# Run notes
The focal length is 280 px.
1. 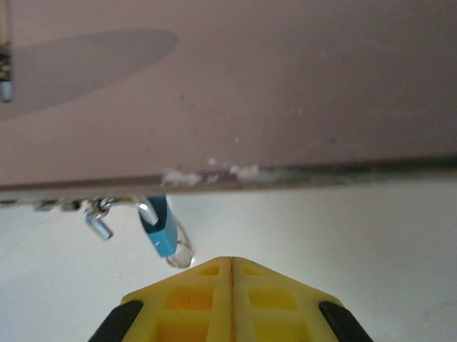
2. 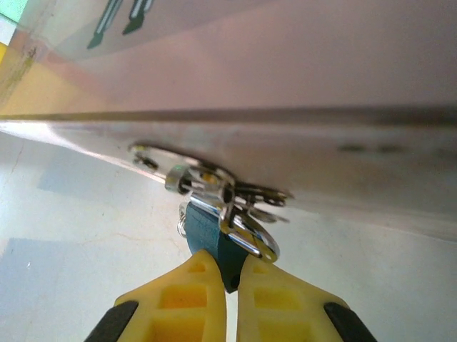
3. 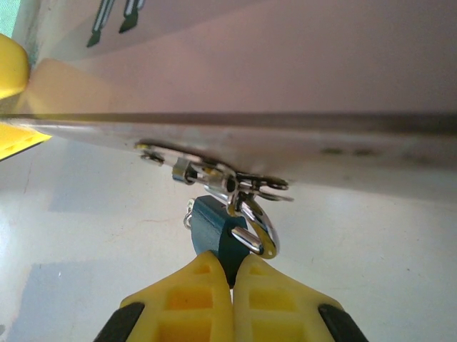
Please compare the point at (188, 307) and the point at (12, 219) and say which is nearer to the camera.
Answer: point at (188, 307)
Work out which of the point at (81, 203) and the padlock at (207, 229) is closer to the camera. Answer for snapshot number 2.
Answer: padlock at (207, 229)
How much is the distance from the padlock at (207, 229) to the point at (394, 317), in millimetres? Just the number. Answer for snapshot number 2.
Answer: 61
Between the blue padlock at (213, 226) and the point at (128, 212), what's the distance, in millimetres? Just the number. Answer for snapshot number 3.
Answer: 119
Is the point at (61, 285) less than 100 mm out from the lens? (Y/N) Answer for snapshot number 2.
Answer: N
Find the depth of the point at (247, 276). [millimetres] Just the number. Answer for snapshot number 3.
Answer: 76
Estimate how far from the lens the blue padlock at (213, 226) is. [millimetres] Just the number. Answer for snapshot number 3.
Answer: 90
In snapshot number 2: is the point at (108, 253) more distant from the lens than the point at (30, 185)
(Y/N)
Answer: N
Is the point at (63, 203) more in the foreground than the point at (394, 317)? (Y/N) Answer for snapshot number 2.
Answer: N
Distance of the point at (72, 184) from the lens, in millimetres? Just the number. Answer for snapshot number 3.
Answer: 259
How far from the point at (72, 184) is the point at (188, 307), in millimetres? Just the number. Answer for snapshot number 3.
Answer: 235
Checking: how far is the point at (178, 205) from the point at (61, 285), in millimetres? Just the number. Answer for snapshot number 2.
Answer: 123
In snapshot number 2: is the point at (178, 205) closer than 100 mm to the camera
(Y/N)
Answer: N
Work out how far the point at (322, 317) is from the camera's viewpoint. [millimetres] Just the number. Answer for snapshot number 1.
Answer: 57
